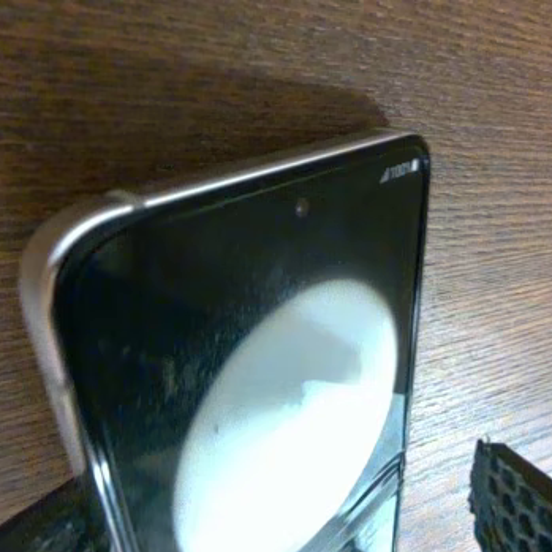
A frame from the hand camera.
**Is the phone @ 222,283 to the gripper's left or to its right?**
left

